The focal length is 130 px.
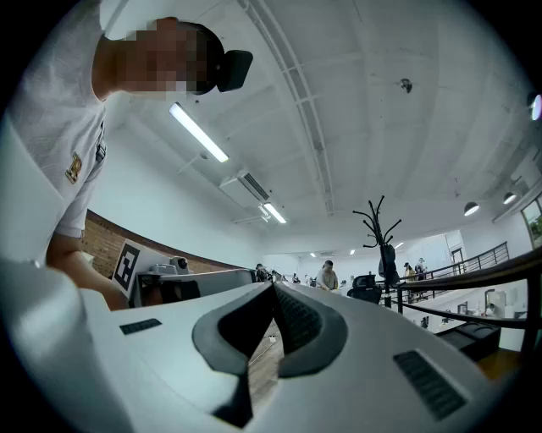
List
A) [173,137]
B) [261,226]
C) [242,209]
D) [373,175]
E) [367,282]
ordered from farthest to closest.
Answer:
[261,226]
[242,209]
[373,175]
[173,137]
[367,282]

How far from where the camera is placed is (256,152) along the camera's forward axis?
292.9 cm

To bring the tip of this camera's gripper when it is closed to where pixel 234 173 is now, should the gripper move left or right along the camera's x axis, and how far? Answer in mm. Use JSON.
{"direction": "left", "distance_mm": 976}

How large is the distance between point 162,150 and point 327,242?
240.94 inches

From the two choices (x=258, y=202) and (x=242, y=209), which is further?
(x=242, y=209)

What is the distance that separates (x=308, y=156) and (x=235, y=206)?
9.862 feet

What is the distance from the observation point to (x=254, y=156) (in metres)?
3.009

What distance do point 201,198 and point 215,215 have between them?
2.360ft

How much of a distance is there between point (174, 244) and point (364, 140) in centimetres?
545.6

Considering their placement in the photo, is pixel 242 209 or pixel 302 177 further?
pixel 242 209

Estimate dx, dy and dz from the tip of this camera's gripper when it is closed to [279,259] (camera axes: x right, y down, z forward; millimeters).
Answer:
(294, 1758, 5742)

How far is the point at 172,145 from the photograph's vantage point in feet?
7.936

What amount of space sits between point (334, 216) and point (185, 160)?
542.1 centimetres

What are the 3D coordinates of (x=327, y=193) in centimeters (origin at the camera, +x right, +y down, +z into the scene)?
(173.8, -88.5, 395.1)

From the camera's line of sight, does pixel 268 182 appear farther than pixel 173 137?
Yes

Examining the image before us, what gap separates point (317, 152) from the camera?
2723 mm

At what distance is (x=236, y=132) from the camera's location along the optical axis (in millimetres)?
2438

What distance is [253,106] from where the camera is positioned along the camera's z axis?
6.550 ft

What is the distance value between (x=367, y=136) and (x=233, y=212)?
476.7 cm

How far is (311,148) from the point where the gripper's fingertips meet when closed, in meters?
3.071

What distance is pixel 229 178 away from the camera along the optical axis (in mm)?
2911

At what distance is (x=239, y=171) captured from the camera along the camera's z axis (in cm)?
288.1

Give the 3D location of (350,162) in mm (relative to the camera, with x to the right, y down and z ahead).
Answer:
(2069, -1566, 3018)

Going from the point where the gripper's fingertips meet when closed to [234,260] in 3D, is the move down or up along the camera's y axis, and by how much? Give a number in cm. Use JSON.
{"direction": "down", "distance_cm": 142.2}

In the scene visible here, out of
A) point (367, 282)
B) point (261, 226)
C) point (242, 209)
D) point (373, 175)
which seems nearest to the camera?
point (367, 282)

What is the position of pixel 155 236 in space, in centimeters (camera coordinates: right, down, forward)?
(-290.3, 39.1, 249.1)

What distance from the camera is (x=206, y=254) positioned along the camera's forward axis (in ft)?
12.004
